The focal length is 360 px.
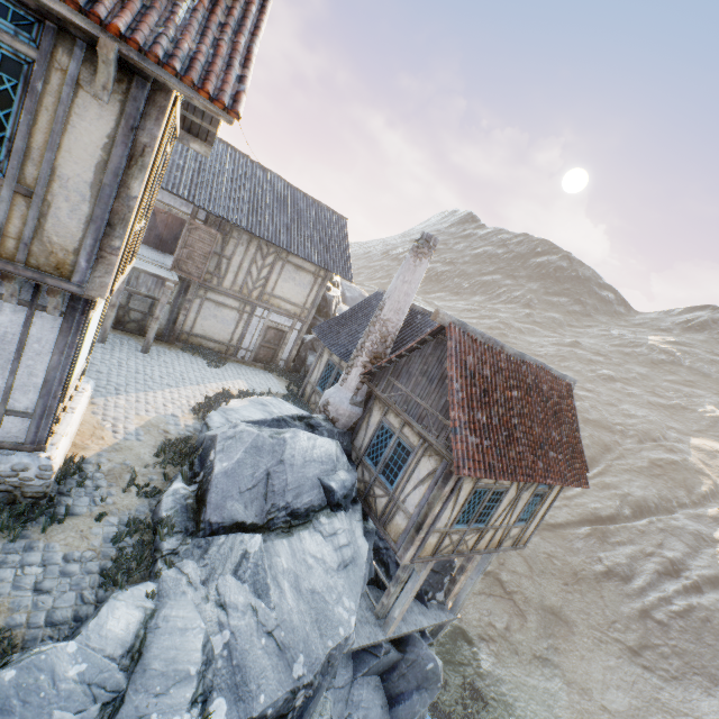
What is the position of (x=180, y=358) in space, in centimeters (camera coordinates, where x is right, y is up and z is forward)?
(-733, 2, 1470)

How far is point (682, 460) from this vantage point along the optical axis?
127ft

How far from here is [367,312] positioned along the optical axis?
1603 centimetres

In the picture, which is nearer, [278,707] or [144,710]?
[144,710]

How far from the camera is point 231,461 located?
311 inches

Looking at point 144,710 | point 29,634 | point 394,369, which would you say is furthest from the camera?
point 394,369

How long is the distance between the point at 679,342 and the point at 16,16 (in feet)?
331

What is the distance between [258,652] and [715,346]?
346 ft

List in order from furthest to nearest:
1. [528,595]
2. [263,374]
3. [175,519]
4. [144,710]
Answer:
[528,595]
[263,374]
[175,519]
[144,710]

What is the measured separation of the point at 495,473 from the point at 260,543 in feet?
18.6

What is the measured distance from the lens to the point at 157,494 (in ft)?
25.1

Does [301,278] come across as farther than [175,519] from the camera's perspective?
Yes

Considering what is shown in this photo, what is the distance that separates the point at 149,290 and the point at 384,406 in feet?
31.0

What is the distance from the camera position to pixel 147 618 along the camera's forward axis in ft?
17.0

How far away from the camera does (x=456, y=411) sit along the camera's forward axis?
8.71 meters

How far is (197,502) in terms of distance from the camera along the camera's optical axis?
7570 millimetres

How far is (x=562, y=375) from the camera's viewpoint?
43.8 feet

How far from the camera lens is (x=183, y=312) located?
15555mm

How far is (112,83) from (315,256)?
1297cm

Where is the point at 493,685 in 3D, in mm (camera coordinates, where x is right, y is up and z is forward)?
(6798, -16525, 18203)

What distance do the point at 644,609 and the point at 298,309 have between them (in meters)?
29.5

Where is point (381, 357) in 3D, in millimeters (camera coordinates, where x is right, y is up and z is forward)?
(711, 55, 11672)

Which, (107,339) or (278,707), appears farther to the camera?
(107,339)
